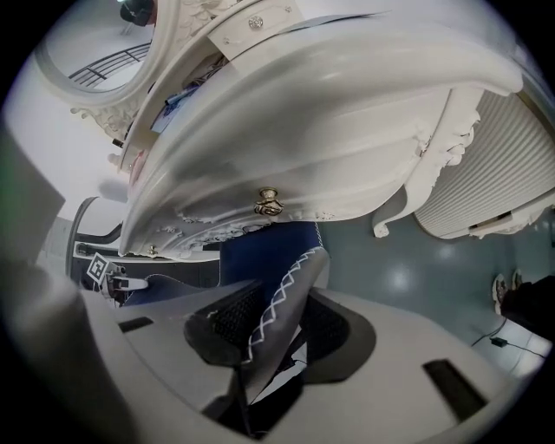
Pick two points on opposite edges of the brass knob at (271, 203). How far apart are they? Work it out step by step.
True size: about 2.2 cm
Edge pixels: (263, 200), (283, 207)
Size in pixels = sqrt((283 - 263)^2 + (207 - 200)^2) = 21 px
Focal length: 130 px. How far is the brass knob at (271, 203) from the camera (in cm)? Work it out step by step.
Distance = focal length * true size / size in pixels = 130 * 2.2 / 21 = 13.6 cm
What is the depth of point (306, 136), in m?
0.070
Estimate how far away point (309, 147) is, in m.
0.078
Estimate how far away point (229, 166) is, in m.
0.089
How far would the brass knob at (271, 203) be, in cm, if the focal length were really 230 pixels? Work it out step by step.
Distance = focal length * true size / size in pixels = 230 * 2.2 / 21 = 24.1 cm
